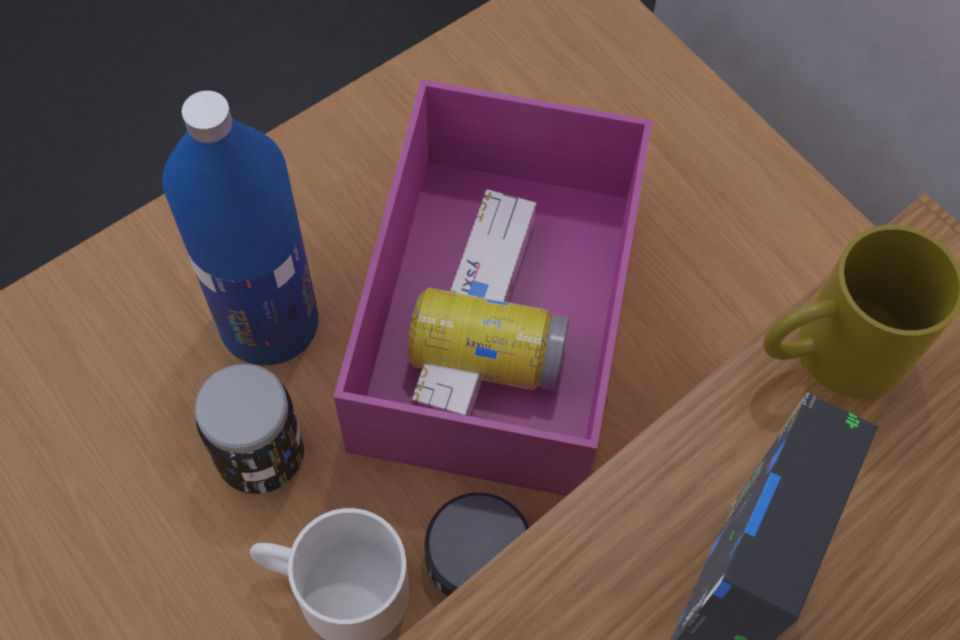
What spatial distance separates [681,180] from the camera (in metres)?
1.159

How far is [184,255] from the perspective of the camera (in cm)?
111.2

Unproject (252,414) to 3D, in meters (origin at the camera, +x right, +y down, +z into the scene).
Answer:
(-0.171, 0.071, 0.931)

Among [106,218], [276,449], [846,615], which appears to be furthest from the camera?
[106,218]

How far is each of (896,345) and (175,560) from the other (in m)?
0.592

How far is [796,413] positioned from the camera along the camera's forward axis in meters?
0.571

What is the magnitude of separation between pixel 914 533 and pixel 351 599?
0.448m

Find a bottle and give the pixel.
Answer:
(241, 233)

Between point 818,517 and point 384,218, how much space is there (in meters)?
0.533

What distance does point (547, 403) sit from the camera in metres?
1.053

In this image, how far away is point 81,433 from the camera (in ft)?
3.397

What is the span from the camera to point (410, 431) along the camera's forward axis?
958 mm

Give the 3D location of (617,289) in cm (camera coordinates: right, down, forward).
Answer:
(10.8, -2.4, 97.0)

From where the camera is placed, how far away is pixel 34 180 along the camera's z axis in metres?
1.970

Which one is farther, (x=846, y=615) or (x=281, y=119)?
(x=281, y=119)

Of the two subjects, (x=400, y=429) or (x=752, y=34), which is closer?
(x=400, y=429)

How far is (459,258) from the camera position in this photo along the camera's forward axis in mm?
1114

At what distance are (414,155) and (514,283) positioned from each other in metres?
0.145
